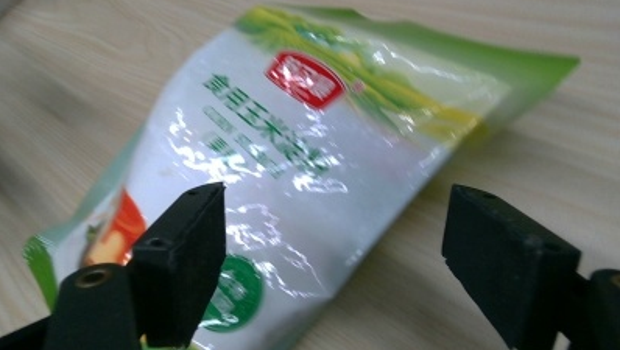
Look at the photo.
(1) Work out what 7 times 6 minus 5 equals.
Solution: 7 times 6 minus 5 equals 37.
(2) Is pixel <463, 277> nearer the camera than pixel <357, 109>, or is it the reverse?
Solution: It looks like pixel <463, 277> is nearer.
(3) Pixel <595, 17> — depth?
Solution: That's 16.5cm.
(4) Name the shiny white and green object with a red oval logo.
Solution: a plastic food package
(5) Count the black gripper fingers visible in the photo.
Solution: two
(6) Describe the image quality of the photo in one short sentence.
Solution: The photo is somewhat blurry, with bright glare on the shiny plastic.
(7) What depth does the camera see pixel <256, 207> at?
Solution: Its depth is about 12.3cm.
